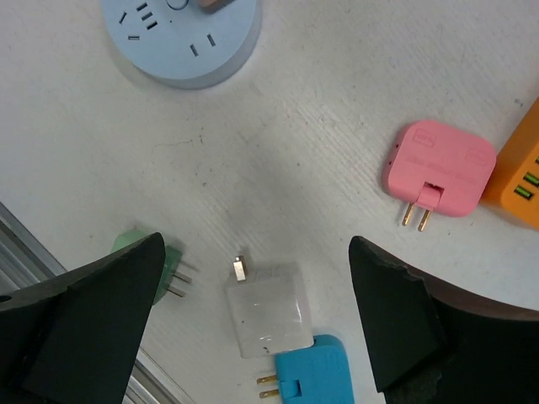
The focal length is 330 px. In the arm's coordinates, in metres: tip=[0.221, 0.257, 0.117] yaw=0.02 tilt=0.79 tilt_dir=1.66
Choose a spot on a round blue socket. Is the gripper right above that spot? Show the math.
Round blue socket: pixel (189, 46)
Going straight down, the gripper lands at: (270, 215)
Error right in the picture ≈ -0.050 m
Error up in the picture ≈ 0.112 m
Picture right, in the arm's axes = (cos(yaw), sin(yaw)) = (cos(0.02), sin(0.02)) = (1.000, 0.020)
Picture up, in the arm's axes = (-sin(yaw), cos(yaw)) = (-0.020, 1.000)
Move = error right × picture right + error up × picture up = -0.050 × (1.000, 0.020) + 0.112 × (-0.020, 1.000) = (-0.052, 0.111) m
Target = tip + move = (0.221, 0.257) + (-0.052, 0.111) = (0.169, 0.368) m
Length of the move = √((-0.052)² + 0.111²) = 0.123 m
Lined up (within 0.02 m)? 0.123 ≥ 0.02, so no
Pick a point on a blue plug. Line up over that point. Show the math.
Blue plug: pixel (313, 374)
Going straight down, the gripper lands at: (270, 215)
Error right in the picture ≈ 0.036 m
Error up in the picture ≈ -0.121 m
Picture right, in the arm's axes = (cos(yaw), sin(yaw)) = (cos(0.02), sin(0.02)) = (1.000, 0.020)
Picture up, in the arm's axes = (-sin(yaw), cos(yaw)) = (-0.020, 1.000)
Move = error right × picture right + error up × picture up = 0.036 × (1.000, 0.020) + (-0.121) × (-0.020, 1.000) = (0.038, -0.120) m
Target = tip + move = (0.221, 0.257) + (0.038, -0.120) = (0.259, 0.137) m
Length of the move = √(0.038² + (-0.120)²) = 0.126 m
Lined up already (within 0.02 m)? 0.126 ≥ 0.02, so no
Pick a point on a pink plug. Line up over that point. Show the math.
Pink plug: pixel (439, 168)
Going straight down, the gripper lands at: (270, 215)
Error right in the picture ≈ 0.116 m
Error up in the picture ≈ 0.037 m
Picture right, in the arm's axes = (cos(yaw), sin(yaw)) = (cos(0.02), sin(0.02)) = (1.000, 0.020)
Picture up, in the arm's axes = (-sin(yaw), cos(yaw)) = (-0.020, 1.000)
Move = error right × picture right + error up × picture up = 0.116 × (1.000, 0.020) + 0.037 × (-0.020, 1.000) = (0.115, 0.039) m
Target = tip + move = (0.221, 0.257) + (0.115, 0.039) = (0.336, 0.296) m
Length of the move = √(0.115² + 0.039²) = 0.121 m
Lined up already (within 0.02 m)? 0.121 ≥ 0.02, so no
